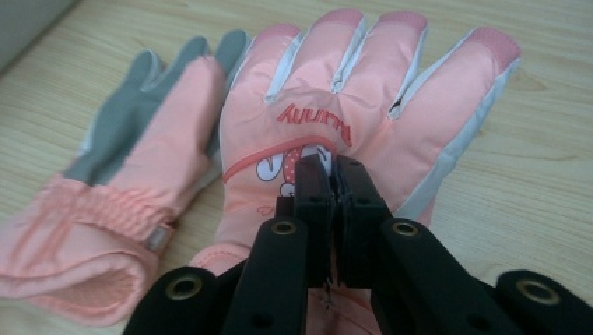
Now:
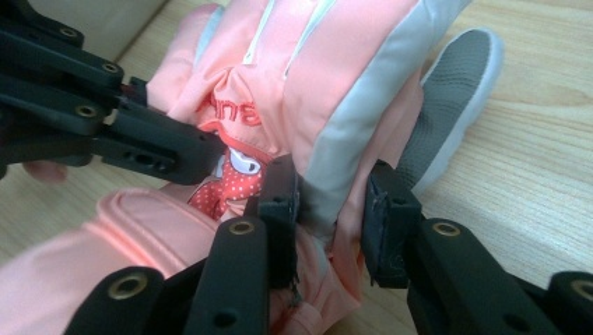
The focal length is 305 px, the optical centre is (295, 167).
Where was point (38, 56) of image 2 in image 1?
moved
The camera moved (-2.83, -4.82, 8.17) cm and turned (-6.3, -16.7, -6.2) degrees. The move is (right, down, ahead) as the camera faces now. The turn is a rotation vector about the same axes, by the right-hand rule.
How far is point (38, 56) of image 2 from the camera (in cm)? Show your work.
Same point in image 1: it moved, so can't triangulate
Depth by eye ≈ 10.2 cm
